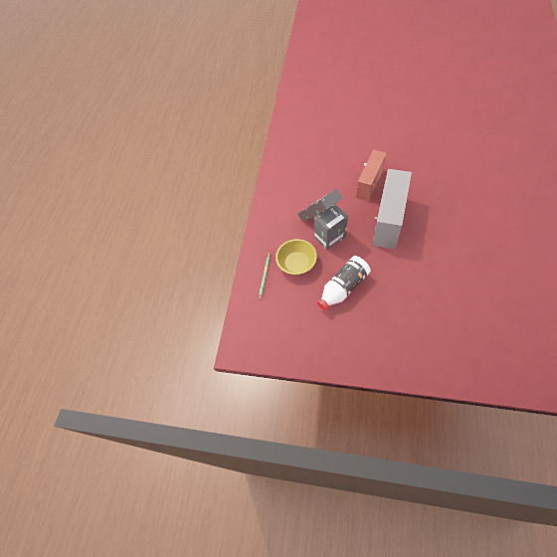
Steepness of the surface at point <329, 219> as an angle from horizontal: 1 degree
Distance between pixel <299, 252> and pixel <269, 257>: 8.7 cm
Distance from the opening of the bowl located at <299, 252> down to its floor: 3.1 cm
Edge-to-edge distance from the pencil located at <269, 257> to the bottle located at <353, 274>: 15.2 cm
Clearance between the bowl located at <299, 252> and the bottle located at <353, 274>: 6.0 cm
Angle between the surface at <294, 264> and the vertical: 90 degrees
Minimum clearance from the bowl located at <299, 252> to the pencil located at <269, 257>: 3.2 cm
